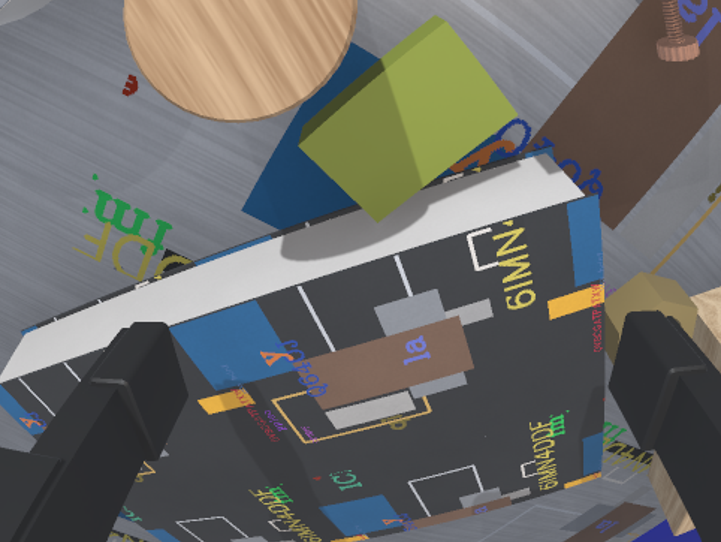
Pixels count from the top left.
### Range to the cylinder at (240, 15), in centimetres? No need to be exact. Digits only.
7

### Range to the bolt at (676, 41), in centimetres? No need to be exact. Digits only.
10

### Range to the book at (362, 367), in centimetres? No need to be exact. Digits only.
13

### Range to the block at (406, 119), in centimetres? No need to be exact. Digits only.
11

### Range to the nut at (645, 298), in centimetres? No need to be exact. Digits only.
15

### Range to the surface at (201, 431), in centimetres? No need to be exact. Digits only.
14

